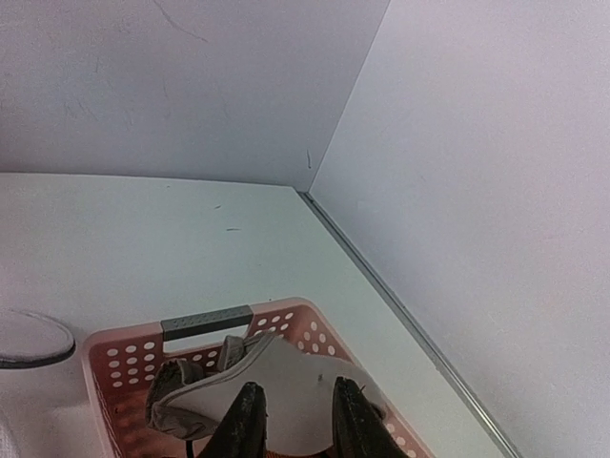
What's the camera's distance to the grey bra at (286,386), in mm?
208 mm
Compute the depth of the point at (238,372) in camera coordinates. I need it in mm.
218 mm
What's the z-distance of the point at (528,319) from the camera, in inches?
13.8 in
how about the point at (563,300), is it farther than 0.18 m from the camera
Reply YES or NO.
YES
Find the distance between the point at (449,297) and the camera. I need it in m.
0.458 m
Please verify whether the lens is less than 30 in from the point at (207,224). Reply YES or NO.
YES
